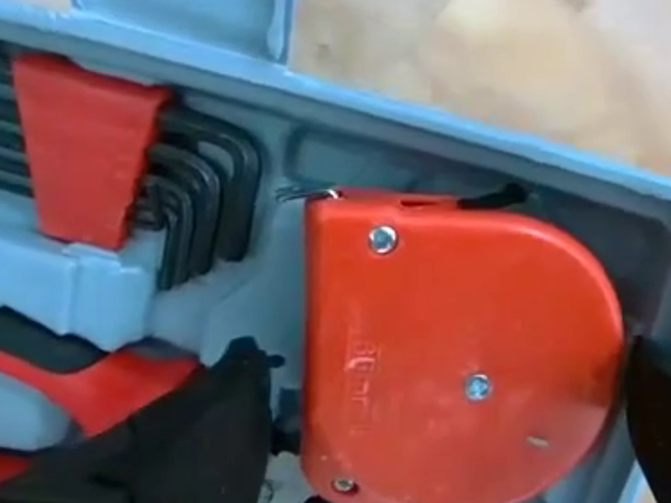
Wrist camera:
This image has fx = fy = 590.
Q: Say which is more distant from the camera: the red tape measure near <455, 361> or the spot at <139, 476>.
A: red tape measure near <455, 361>
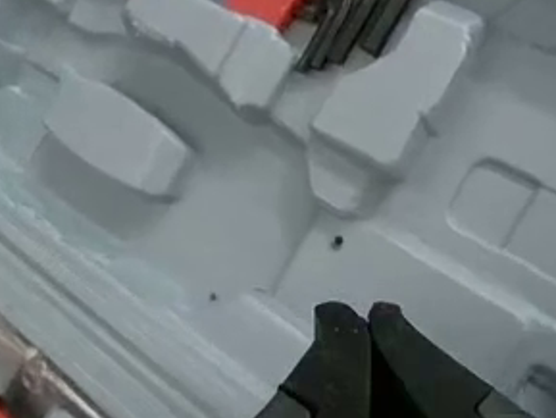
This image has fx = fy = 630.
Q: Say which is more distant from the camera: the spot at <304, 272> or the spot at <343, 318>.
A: spot at <304, 272>
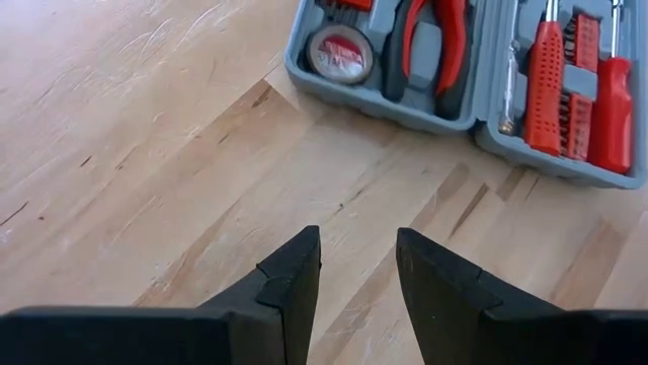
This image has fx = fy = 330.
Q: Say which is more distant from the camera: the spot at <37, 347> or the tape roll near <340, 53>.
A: tape roll near <340, 53>
